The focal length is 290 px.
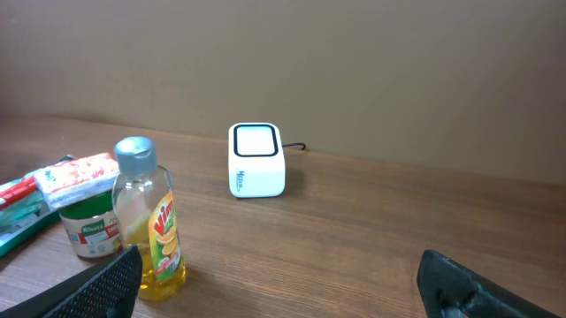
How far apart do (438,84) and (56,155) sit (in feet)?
2.480

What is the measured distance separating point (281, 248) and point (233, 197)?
13.6 cm

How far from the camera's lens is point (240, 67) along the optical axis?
0.600m

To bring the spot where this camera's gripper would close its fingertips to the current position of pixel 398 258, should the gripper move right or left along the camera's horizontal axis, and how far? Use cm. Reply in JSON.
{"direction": "right", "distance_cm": 14.6}

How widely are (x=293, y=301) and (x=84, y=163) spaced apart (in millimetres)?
267

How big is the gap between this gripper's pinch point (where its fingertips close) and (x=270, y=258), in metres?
0.265

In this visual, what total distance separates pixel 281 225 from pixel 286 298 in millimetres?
117

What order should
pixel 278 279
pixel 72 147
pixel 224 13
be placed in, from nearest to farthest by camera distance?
pixel 278 279 → pixel 224 13 → pixel 72 147

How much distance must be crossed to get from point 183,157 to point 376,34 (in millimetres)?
435

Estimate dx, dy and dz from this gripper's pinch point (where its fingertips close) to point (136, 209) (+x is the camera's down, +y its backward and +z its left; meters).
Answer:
(0.009, -0.150, 0.123)

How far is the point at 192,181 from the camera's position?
50.3cm

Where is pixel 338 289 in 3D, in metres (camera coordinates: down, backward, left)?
(0.141, -0.308, -0.063)

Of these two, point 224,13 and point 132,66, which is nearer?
point 224,13

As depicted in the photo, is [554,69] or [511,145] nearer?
[554,69]

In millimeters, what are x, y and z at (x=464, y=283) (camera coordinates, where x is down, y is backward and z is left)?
(32, -72, -47)

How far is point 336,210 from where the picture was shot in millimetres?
437

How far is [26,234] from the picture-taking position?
0.354 meters

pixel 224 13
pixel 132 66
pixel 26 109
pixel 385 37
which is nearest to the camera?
pixel 385 37

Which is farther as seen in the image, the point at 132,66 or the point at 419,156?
the point at 132,66

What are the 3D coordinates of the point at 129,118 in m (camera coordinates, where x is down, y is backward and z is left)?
(-0.102, -0.735, 0.387)

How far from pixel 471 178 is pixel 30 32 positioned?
1050 mm

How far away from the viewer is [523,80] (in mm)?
478

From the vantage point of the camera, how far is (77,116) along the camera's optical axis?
2.551 feet

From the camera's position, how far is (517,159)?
534 millimetres

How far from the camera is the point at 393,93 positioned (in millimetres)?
541

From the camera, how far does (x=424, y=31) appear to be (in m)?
0.485

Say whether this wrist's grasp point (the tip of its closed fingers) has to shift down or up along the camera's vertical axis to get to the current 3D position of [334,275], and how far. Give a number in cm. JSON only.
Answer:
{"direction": "down", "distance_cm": 9.8}
